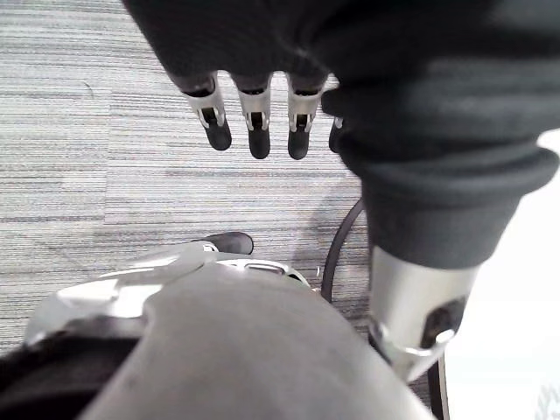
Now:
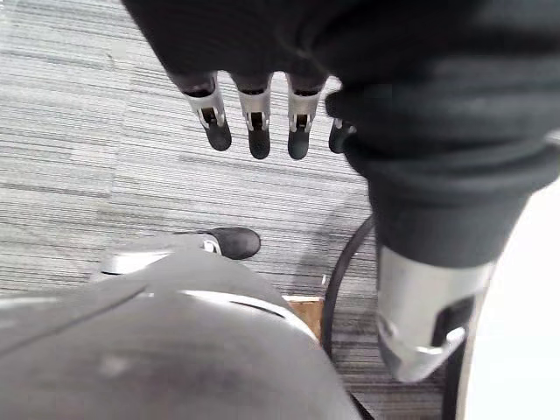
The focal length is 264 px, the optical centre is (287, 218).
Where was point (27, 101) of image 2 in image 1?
[14, 138]
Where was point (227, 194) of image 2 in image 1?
[215, 202]
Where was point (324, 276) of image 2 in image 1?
[317, 268]
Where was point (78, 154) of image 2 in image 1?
[69, 181]
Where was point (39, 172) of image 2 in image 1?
[34, 203]
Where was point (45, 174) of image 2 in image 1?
[40, 204]
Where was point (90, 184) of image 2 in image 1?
[84, 208]
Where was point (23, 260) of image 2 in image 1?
[29, 288]
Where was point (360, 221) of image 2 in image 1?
[348, 211]
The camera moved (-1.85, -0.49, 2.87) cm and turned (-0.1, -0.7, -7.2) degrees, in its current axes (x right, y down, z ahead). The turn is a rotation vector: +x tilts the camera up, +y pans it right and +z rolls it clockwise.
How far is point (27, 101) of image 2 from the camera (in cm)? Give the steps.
Match in image 1: (14, 138)
Lens distortion: small
With the camera's turn undone = (14, 138) rotated by (0.1, 0.7, 7.2) degrees = (32, 105)
Shift in x = 32 - 27 = 5 px, too small to triangulate
Estimated depth: about 52.9 cm
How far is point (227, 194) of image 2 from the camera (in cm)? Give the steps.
Match in image 1: (215, 202)
Lens distortion: small
With the camera's turn undone = (215, 202) rotated by (0.1, 0.7, 7.2) degrees = (221, 193)
Shift in x = 221 - 227 = -6 px, too small to triangulate
Estimated depth: about 56.3 cm
